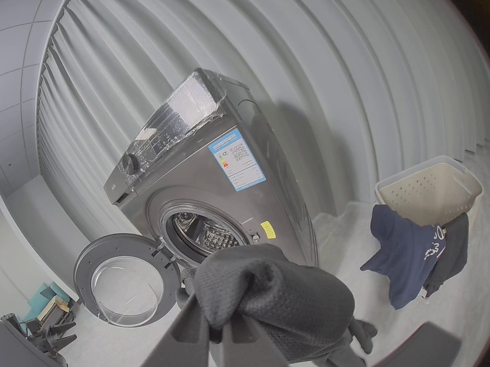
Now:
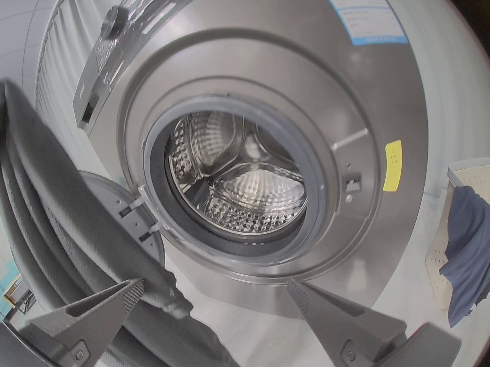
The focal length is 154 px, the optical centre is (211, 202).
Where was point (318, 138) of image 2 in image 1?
[234, 221]
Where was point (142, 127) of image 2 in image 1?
[159, 212]
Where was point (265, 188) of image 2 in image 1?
hidden
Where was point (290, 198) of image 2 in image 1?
hidden
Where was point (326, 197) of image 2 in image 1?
[245, 241]
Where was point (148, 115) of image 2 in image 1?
[161, 208]
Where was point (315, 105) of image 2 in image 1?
[229, 211]
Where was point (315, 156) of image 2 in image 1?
[234, 228]
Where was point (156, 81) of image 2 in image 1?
[162, 196]
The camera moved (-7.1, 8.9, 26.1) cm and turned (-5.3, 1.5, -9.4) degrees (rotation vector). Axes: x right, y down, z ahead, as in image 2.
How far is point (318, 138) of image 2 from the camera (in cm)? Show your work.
Match in image 1: (234, 221)
Lens distortion: too large to triangulate
Depth by eye ≈ 13.6 cm
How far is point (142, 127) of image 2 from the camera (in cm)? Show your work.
Match in image 1: (159, 212)
Lens distortion: too large to triangulate
Depth by eye ≈ 24.1 cm
